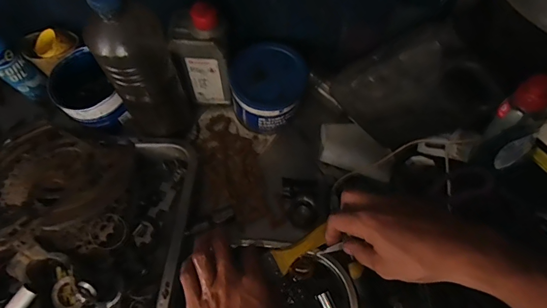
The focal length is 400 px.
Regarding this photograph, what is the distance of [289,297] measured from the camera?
19.40 inches

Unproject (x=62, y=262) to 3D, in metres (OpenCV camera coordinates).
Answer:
(-0.254, 0.131, 0.482)

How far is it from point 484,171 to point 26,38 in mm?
605

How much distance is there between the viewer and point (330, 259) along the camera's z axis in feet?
1.654

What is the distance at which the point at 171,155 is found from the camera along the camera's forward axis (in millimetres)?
556

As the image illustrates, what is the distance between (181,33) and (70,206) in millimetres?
242

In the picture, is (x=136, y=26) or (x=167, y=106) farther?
(x=167, y=106)

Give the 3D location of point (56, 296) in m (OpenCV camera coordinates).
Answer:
(-0.260, 0.170, 0.479)

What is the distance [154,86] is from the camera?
0.467 m

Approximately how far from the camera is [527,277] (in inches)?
12.65

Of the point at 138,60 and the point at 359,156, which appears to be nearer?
the point at 138,60

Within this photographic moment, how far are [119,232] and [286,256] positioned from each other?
0.217 metres

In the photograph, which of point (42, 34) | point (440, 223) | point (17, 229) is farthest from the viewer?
point (42, 34)

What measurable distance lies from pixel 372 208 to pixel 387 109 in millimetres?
181

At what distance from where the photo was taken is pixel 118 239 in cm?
51.4

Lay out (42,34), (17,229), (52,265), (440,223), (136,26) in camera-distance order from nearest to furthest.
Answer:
1. (440,223)
2. (136,26)
3. (17,229)
4. (52,265)
5. (42,34)

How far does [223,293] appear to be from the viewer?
0.399 metres

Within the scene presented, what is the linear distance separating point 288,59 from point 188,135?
0.186 metres

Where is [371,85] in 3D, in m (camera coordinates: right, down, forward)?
(0.122, -0.085, 0.495)

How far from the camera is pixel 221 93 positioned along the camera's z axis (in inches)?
23.14

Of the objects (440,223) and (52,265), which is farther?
(52,265)

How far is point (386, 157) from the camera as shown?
1.935 ft

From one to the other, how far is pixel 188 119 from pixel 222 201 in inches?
5.22
